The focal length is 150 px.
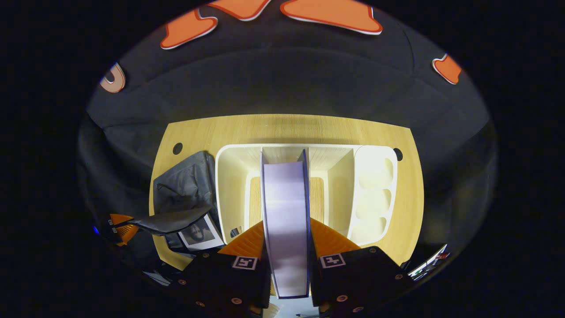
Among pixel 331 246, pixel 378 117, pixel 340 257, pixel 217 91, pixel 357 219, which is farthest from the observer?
pixel 378 117

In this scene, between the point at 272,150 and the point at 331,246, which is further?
the point at 272,150

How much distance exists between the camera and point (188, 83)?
0.246m

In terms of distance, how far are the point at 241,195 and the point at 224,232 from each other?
14.6 centimetres

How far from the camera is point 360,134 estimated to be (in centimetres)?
44.0

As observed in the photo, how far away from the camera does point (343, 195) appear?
0.901 feet

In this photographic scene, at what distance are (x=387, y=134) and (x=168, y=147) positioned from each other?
90.0 cm

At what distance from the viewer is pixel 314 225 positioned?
0.123 m

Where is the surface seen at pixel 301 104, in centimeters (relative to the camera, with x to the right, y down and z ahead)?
(5.6, -20.3, 39.8)

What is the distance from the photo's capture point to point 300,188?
0.374ft

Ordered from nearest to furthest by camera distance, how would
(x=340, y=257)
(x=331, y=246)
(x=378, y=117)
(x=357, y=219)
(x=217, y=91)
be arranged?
(x=340, y=257) → (x=331, y=246) → (x=357, y=219) → (x=217, y=91) → (x=378, y=117)

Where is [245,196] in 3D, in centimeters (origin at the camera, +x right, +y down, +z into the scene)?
(-10.9, 11.2, 38.8)

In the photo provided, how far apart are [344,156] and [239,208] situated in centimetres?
29.8

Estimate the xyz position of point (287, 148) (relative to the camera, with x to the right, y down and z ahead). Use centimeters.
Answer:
(0.6, -2.8, 24.2)

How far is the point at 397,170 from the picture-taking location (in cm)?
37.6

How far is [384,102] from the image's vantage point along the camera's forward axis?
0.993 feet

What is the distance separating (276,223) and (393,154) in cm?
25.4

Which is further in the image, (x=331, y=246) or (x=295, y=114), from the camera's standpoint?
(x=295, y=114)

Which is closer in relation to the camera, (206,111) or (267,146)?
(267,146)

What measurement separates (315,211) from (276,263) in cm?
28.9

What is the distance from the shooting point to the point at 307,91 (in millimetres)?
320

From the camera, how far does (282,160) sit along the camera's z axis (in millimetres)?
296

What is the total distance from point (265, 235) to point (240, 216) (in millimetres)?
283
